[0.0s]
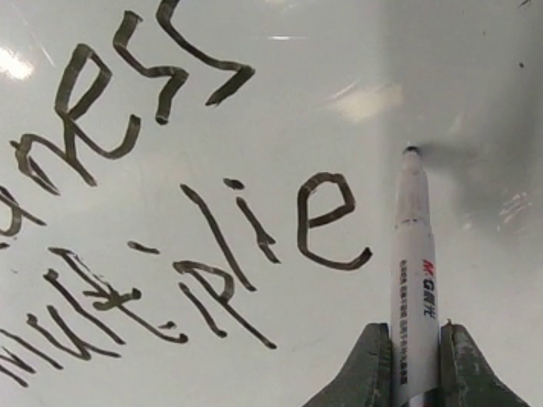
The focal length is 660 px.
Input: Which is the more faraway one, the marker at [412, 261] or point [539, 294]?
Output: point [539, 294]
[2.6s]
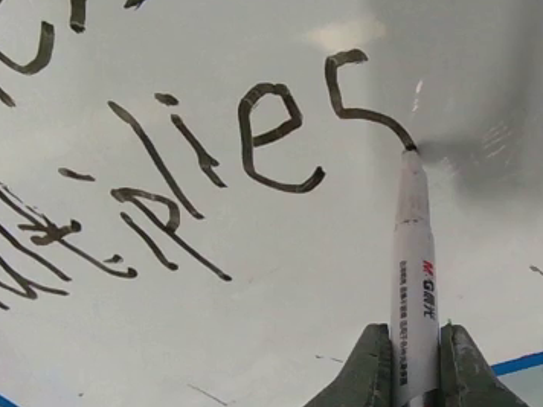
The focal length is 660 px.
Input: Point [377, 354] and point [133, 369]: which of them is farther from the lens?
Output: point [133, 369]
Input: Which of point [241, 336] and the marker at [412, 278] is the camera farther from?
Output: point [241, 336]
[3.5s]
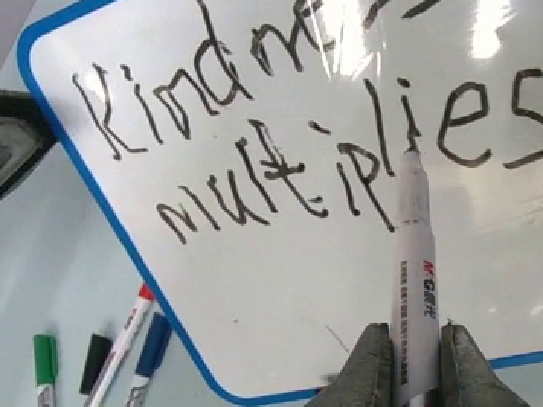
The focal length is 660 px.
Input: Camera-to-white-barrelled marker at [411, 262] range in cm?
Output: approx. 13.6 cm
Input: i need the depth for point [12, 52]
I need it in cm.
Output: approx. 75.4 cm
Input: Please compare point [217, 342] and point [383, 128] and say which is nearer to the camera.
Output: point [383, 128]
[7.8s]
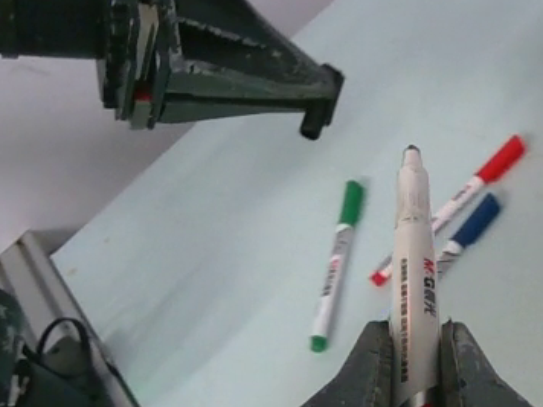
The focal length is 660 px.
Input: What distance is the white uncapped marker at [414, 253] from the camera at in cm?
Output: approx. 13.9 cm
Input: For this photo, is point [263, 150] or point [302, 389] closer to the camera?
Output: point [302, 389]
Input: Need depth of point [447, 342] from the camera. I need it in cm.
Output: approx. 12.1 cm
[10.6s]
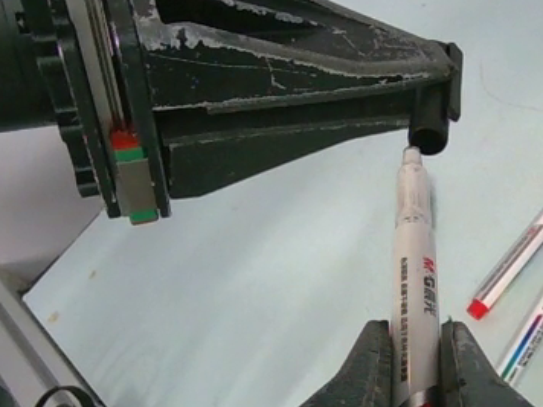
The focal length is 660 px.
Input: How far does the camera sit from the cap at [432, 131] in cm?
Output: approx. 18.3 cm
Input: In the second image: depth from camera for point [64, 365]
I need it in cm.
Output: approx. 26.9 cm
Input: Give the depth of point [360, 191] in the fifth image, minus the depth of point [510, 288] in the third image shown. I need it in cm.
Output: 16.2 cm
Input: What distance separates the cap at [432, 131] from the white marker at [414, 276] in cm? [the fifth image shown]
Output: approx. 6.3 cm
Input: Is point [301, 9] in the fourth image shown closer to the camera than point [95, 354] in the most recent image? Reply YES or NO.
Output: NO
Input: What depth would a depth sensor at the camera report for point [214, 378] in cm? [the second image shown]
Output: approx. 25.3 cm
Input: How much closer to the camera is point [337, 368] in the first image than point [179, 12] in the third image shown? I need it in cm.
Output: 5.8 cm
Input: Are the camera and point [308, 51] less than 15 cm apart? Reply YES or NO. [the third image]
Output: NO
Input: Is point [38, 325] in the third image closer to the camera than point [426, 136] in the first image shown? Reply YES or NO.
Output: NO
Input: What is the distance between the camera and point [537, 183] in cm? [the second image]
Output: approx. 16.3 cm
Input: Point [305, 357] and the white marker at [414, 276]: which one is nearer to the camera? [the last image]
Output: the white marker at [414, 276]
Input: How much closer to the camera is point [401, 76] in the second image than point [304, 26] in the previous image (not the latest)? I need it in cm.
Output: 58.0 cm
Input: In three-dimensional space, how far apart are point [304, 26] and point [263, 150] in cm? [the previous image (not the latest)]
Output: approx. 19.0 cm
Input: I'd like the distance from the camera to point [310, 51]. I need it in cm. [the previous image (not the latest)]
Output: approx. 69.1 cm
